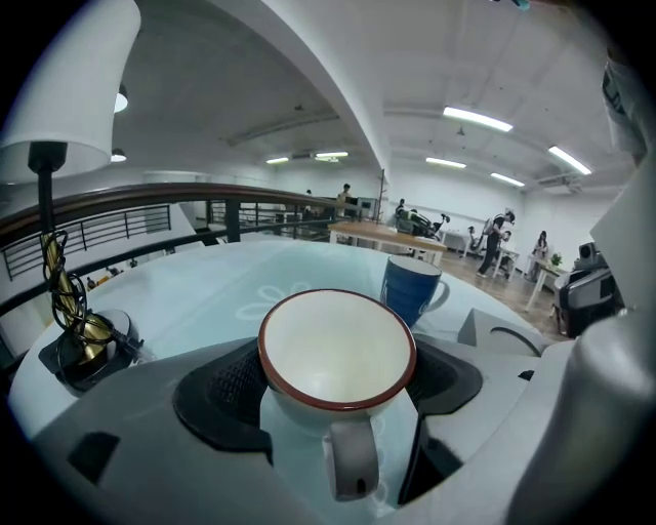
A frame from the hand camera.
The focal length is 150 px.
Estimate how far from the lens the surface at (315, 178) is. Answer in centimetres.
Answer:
576.4 cm
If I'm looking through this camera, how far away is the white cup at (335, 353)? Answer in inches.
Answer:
3.3 in
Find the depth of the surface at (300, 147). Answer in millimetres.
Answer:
4860 mm
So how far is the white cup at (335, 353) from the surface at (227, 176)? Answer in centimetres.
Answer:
660.8 cm
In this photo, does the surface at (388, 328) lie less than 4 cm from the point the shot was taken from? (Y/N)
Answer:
N
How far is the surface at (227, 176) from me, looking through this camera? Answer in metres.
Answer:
4.522 m
